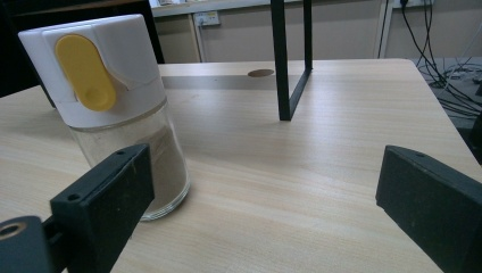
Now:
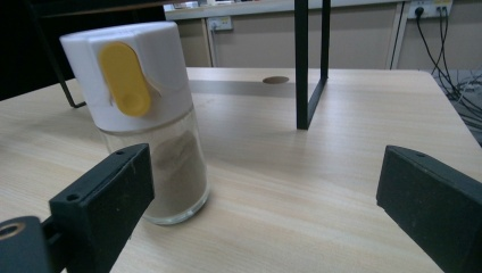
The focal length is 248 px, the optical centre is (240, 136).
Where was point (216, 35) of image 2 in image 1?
[204, 31]
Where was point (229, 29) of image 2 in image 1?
[216, 24]
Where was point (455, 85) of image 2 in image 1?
[441, 73]
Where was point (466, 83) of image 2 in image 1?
[452, 71]
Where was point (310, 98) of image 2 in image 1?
[294, 89]
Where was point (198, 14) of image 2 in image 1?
[184, 9]
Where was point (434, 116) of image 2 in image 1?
[415, 102]
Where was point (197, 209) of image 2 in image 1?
[177, 204]
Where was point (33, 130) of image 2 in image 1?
[13, 132]
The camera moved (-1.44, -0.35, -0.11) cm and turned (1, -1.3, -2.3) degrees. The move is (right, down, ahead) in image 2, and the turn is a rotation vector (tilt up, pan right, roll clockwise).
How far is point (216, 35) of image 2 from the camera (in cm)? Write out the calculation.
Match in image 1: (204, 31)
Lens distortion: small
Without the rotation = (204, 31) rotated by (-1, 1.3, 2.3) degrees = (214, 35)
Shift in x = 214 - 216 = -2 px, too small to triangulate
Estimated depth ≈ 174.7 cm
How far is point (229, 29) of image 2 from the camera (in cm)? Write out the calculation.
Match in image 1: (216, 24)
Lens distortion: small
Without the rotation = (216, 24) rotated by (-1, 1.3, 2.3) degrees = (226, 29)
Shift in x = 226 - 229 = -3 px, too small to triangulate
Estimated depth ≈ 167.9 cm
